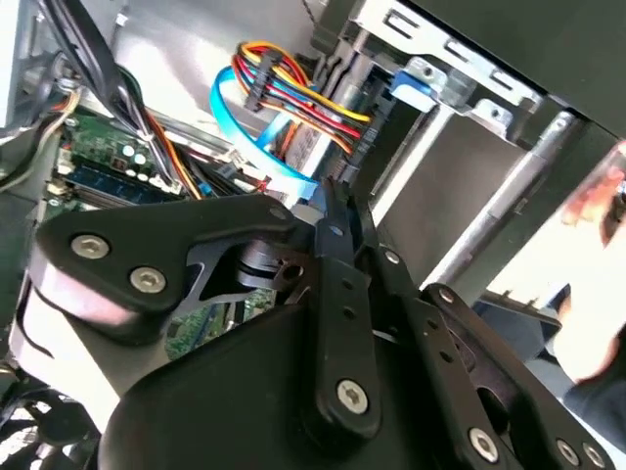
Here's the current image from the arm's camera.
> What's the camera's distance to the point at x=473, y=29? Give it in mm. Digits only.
130
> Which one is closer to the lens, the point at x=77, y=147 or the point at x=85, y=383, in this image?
point at x=85, y=383
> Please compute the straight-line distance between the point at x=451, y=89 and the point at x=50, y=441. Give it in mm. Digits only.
377
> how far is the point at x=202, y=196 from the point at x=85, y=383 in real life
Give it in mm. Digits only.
225
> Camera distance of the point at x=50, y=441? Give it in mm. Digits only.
305
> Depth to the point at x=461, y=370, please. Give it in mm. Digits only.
81
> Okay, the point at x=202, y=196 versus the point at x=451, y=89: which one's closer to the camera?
point at x=451, y=89
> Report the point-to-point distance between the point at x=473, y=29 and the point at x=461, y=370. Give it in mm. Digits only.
112
